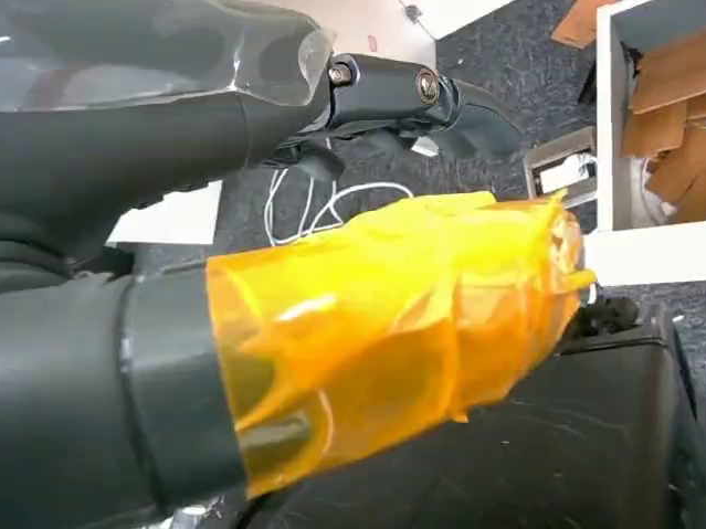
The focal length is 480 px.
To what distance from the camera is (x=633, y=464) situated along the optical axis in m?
0.09

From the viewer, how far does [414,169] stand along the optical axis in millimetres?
826

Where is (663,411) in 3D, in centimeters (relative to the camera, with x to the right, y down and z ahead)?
(7.3, 3.5, 10.4)

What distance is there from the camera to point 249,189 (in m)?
1.16

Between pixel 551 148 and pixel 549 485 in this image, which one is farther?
pixel 551 148

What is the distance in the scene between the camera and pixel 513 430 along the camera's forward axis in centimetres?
11.3

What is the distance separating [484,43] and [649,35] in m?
0.30

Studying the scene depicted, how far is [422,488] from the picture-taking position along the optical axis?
0.339 feet

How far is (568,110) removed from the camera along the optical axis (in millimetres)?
643

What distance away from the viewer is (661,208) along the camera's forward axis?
51.6 centimetres

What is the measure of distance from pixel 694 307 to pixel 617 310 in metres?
0.38

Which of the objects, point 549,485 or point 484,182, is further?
point 484,182

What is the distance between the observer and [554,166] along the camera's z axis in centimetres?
63.4

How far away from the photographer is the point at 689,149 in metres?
0.50

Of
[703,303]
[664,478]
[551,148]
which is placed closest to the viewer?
[664,478]

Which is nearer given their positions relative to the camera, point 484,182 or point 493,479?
point 493,479

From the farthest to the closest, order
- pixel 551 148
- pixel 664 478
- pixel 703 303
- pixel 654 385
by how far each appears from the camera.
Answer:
pixel 551 148 → pixel 703 303 → pixel 654 385 → pixel 664 478

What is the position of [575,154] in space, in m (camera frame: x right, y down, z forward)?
(0.303, -0.151, 0.616)

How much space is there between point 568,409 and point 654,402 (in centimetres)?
2.0

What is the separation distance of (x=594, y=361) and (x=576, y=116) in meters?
0.59

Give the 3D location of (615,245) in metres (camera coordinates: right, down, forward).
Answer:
(0.268, -0.019, 0.455)

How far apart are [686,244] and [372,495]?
0.45 metres

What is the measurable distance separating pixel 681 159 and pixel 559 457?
21.65 inches
